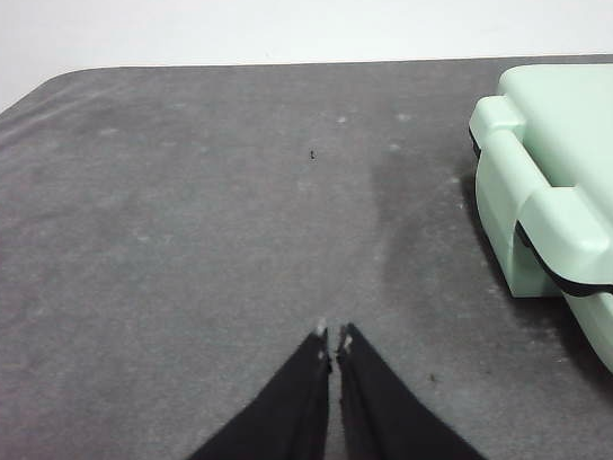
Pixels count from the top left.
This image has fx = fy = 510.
Operator: From the camera, how far is the cooker at (597,208)? A rough figure will do. Tell me briefly.
Robot: Roughly 0.22 m.
Operator: Give me the depth of the point at (35,210). A rough figure will do. Tell me briefly.
Robot: Its depth is about 0.42 m.
Operator: How far back from the lens is the point at (357,250)? A rough figure will do. Tell me briefly.
Robot: The point at (357,250) sits about 0.34 m away.
Operator: How much more distant than the point at (283,313) is the point at (460,228)? A rough figure will do. Tell me briefly.
Robot: Looks like 0.06 m.
Operator: How far does the point at (283,313) sit from the cooker at (597,208)? A rough figure will do. Tell me briefly.
Robot: Roughly 0.17 m in a straight line.
Operator: Of the point at (576,364) and the point at (87,236), which has the smaller depth? Tell me briefly.
Robot: The point at (576,364).
Operator: Find the depth of the point at (473,353). A rough figure will do. Tell me briefly.
Robot: Somewhere near 0.26 m.
